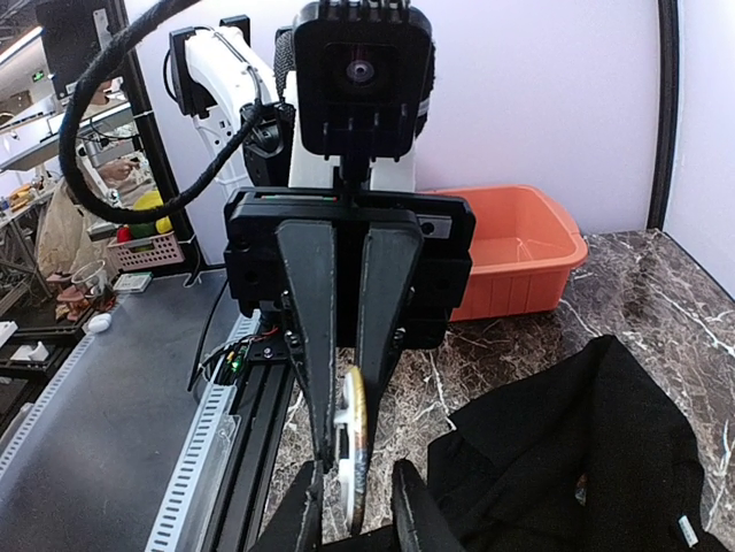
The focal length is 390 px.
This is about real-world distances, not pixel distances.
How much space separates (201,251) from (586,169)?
82.0cm

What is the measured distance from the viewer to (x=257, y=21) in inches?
21.62

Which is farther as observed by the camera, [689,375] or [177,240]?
[177,240]

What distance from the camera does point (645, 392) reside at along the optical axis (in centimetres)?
32.4

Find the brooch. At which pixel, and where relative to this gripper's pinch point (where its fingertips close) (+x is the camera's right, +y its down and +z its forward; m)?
(357, 450), offset (0.000, -0.017, -0.019)

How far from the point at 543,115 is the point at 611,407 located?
524mm

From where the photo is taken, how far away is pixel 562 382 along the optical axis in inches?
14.65

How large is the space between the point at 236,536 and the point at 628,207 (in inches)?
35.34

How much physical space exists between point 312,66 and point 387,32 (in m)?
0.02

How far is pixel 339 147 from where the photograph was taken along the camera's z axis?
11.9 cm

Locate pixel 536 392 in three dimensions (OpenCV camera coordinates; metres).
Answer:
(0.195, 0.125, 0.384)

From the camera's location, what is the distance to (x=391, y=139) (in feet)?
0.38

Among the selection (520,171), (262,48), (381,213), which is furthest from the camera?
(520,171)

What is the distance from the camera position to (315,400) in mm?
104

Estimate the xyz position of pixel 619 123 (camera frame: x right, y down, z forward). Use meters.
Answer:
(0.512, -0.298, 0.610)

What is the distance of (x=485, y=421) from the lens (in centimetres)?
37.7

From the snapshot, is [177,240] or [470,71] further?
[177,240]

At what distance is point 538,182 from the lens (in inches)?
27.16
